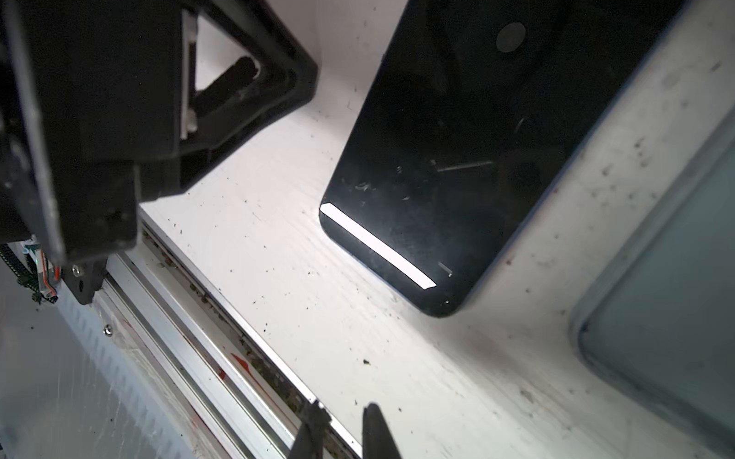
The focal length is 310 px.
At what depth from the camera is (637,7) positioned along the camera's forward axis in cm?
8.9

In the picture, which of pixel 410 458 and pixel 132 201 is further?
pixel 410 458

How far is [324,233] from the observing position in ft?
0.48

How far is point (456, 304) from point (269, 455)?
154 mm

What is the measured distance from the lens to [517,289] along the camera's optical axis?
11.5 cm

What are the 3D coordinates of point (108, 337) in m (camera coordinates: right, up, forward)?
(-0.212, -0.083, 0.234)

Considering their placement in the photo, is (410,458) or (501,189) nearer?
(501,189)

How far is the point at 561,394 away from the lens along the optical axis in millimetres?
114

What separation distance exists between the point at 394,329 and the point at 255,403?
0.11 metres

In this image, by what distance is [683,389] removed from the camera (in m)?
0.10

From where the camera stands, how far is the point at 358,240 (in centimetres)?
13.4

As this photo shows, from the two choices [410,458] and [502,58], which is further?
[410,458]

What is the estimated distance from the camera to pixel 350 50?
13.3 cm

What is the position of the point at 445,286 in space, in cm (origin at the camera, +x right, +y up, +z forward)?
(2.9, -2.0, 11.9)

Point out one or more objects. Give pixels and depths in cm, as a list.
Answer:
- pale case [691,257]: 9.5 cm

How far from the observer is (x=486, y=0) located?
0.10 m

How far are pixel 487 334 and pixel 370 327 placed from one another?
0.05m

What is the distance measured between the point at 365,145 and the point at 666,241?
9.9 cm
